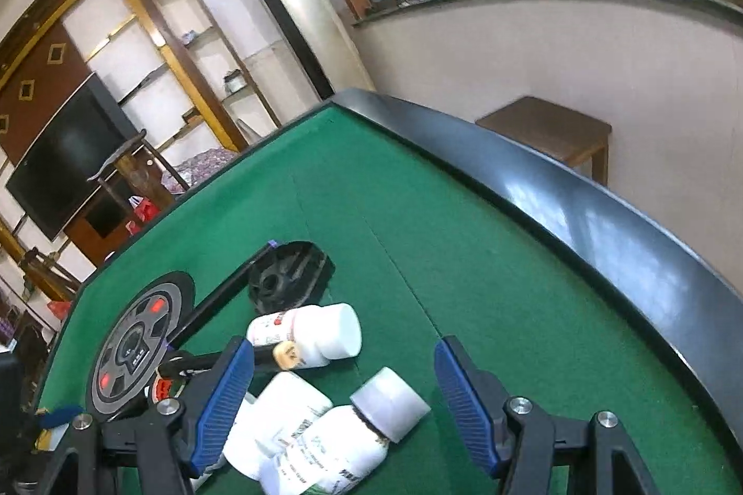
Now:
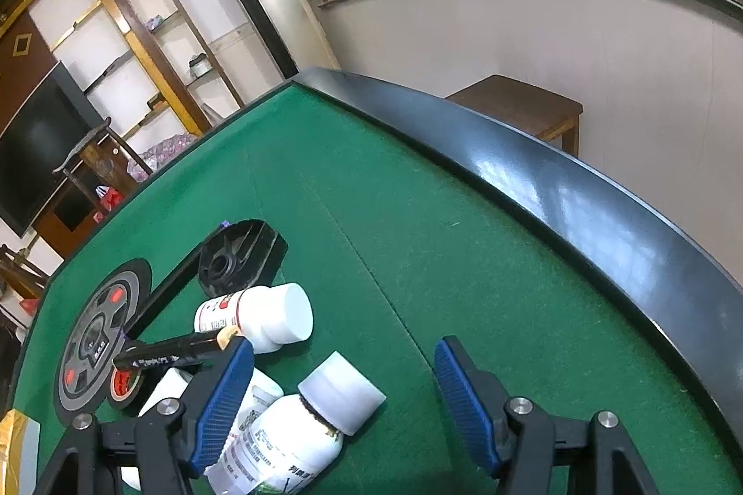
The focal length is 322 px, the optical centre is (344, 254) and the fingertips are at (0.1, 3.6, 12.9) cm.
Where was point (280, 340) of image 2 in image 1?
[332, 356]
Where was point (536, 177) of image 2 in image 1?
[565, 203]
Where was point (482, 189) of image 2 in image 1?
[517, 217]
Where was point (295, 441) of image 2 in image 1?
[347, 447]
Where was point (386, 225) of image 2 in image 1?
[429, 250]
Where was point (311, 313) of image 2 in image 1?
[360, 331]
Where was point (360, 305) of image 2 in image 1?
[406, 325]
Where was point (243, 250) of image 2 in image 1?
[293, 270]
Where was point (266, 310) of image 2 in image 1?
[318, 327]
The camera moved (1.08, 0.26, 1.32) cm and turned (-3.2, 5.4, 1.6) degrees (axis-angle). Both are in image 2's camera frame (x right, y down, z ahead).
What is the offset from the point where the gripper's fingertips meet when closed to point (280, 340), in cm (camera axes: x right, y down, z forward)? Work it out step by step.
Same point in image 1: (332, 356)
Lens distortion: too large to triangulate
Estimated depth ≈ 14.8 cm
Right of the camera ≈ -3.1 cm
Down from the camera ≈ 4.1 cm
Offset = (right, down, depth) - fingertips = (-3.1, 4.1, 14.8) - (0.1, 3.6, 12.9) = (-3.2, 0.5, 1.9) cm
Between the fingers? no
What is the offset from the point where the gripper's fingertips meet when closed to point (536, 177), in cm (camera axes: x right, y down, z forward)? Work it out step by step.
Same point in image 1: (565, 203)
Lens distortion: too large to triangulate
Estimated depth ≈ 16.3 cm
Right of the camera ≈ 11.4 cm
Down from the camera ≈ -4.6 cm
Offset = (right, down, depth) - fingertips = (11.4, -4.6, 16.3) - (0.1, 3.6, 12.9) = (11.3, -8.2, 3.4) cm
Between the fingers? no
